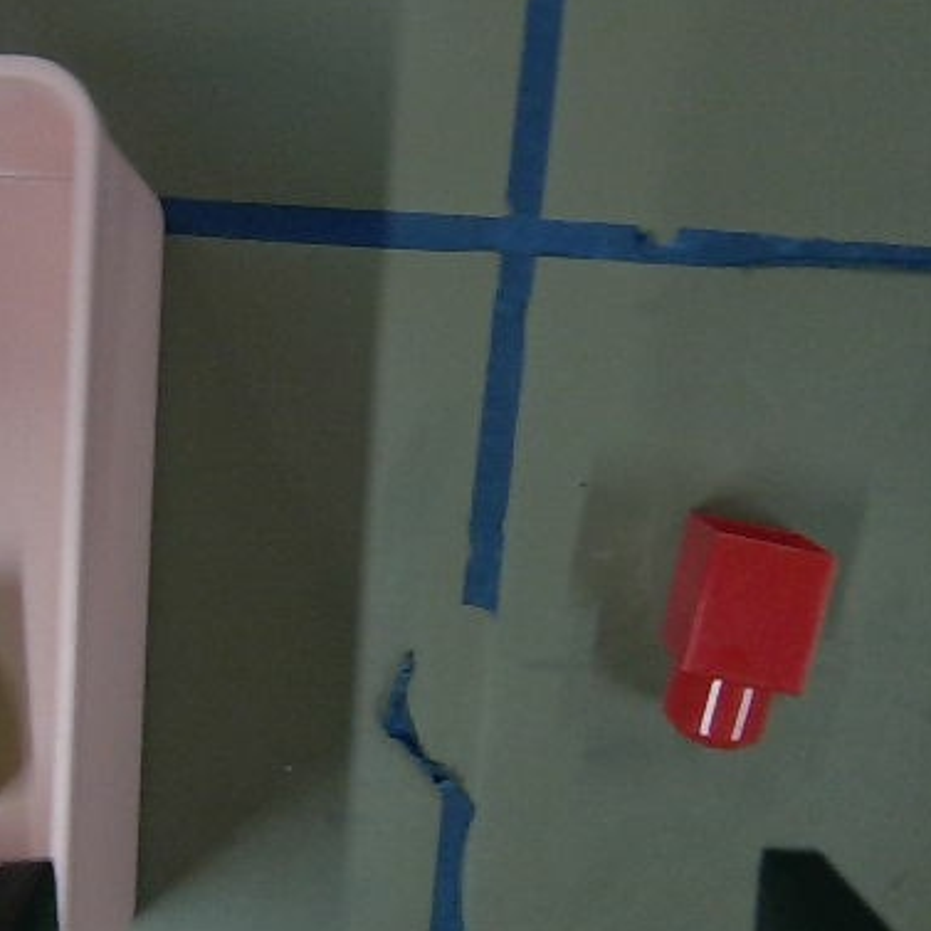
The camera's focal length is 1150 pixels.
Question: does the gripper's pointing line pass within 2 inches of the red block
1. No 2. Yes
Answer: 1.

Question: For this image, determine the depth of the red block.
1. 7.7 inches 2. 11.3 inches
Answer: 2.

